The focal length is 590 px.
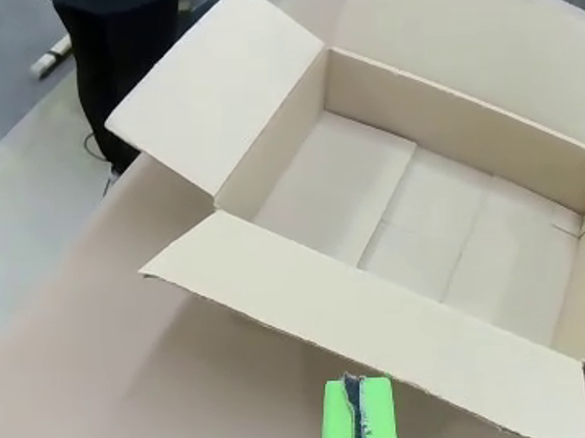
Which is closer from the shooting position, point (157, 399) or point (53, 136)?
point (157, 399)

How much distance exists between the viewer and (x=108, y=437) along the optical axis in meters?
0.492

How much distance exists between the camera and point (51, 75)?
6.549 feet

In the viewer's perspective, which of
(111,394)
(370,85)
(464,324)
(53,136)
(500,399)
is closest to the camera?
(500,399)

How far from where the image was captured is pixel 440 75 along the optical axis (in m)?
0.624

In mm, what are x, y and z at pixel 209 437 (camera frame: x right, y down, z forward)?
(-75, 193, 498)

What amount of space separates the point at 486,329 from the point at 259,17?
1.292 ft

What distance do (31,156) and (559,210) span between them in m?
1.633

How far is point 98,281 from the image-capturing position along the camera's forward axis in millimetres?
580

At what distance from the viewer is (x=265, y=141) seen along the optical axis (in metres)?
0.582

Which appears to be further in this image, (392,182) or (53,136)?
(53,136)

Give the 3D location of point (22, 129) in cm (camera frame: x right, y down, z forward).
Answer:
(-91.5, -30.7, 185.0)

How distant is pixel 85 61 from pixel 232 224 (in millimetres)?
1095

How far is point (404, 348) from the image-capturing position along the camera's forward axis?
1.295 ft

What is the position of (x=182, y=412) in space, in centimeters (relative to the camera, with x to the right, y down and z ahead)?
(-10.1, 17.4, 50.9)

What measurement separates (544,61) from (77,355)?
1.859 ft

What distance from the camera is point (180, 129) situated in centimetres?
52.7

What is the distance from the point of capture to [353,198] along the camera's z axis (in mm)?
651

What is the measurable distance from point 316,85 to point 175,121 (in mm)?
196

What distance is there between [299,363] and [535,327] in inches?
9.73

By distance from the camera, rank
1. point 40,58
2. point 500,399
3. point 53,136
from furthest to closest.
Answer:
1. point 40,58
2. point 53,136
3. point 500,399

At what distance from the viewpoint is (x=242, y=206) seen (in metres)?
0.587

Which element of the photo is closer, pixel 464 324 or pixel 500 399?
pixel 500 399
